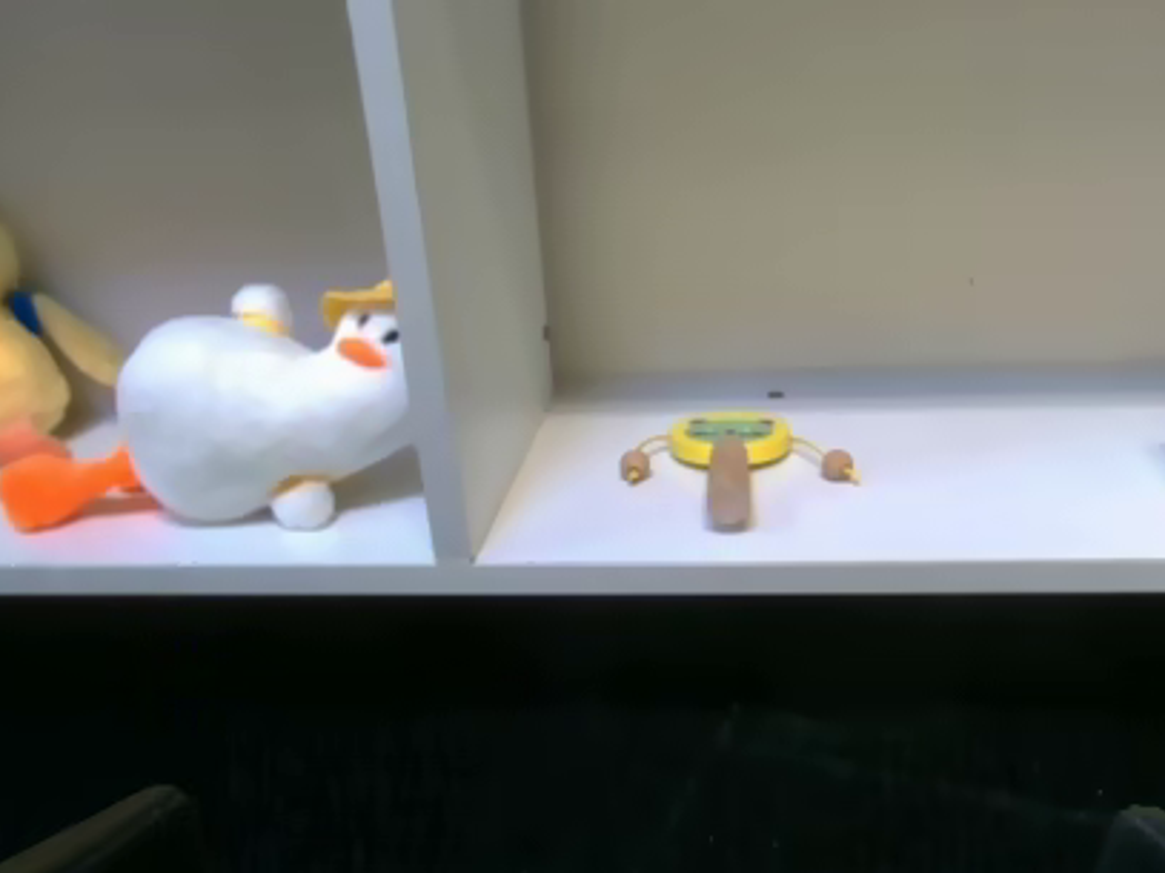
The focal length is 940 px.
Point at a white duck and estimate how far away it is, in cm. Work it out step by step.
Location: (264, 416)
Edge pixels: (201, 319), (201, 519)
Size in pixels = 519 − 319 = 200 px
True size ≈ 7.3 cm
Distance = focal length × true size / size in pixels = 940 × 7.3 / 200 = 34.3 cm
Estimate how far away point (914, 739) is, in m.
0.363
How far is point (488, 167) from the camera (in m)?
0.346
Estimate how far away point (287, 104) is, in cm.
43.1
